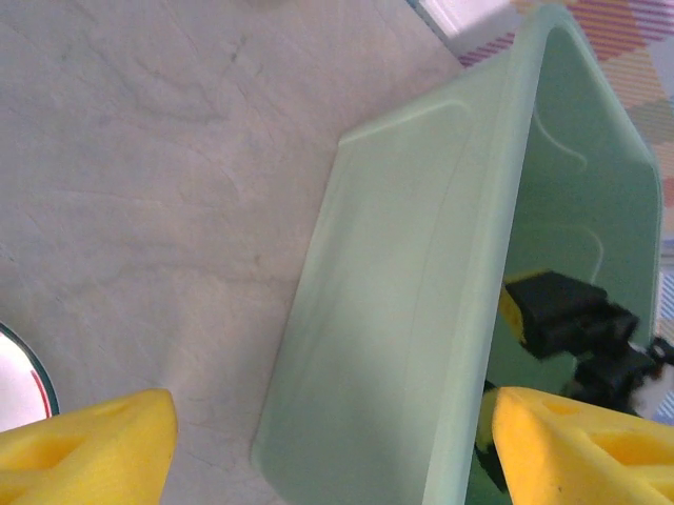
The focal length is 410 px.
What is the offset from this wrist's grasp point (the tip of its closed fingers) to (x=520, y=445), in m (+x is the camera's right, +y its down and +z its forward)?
(0.037, 0.003, -0.012)

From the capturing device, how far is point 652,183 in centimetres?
35.4

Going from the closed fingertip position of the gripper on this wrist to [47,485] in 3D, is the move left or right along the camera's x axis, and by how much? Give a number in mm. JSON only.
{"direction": "left", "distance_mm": 39}

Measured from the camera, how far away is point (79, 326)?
0.25 m

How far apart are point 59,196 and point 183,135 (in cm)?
8.9

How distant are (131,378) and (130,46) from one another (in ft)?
0.71

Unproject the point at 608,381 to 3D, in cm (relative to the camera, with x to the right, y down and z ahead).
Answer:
(15.2, 7.0, 22.4)

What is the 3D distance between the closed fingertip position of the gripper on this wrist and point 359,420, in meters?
0.16

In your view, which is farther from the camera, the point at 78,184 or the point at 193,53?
the point at 193,53

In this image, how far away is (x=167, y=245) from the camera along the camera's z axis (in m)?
0.28

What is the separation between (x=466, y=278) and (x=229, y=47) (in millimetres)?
249

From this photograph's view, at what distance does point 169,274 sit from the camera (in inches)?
11.11

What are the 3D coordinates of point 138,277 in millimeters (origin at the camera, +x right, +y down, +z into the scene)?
(-126, 15, 270)

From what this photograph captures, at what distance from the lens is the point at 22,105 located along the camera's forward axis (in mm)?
233

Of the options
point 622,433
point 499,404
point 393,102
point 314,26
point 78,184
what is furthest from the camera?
point 393,102

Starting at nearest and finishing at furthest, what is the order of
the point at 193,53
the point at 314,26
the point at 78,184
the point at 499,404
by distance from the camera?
1. the point at 499,404
2. the point at 78,184
3. the point at 193,53
4. the point at 314,26

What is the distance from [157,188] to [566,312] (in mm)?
268

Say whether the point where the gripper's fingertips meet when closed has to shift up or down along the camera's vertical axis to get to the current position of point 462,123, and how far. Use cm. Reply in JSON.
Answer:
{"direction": "up", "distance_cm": 11.4}

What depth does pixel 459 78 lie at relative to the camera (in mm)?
267

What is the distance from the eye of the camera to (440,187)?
0.24 m

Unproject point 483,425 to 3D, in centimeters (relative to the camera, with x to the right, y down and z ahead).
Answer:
(11.2, 12.5, 30.0)

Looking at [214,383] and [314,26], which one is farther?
[314,26]

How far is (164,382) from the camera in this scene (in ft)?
0.92

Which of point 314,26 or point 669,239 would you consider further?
point 669,239

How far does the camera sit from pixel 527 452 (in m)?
0.08

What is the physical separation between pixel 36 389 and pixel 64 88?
6.89 inches

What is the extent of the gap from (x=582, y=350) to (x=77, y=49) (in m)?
0.35
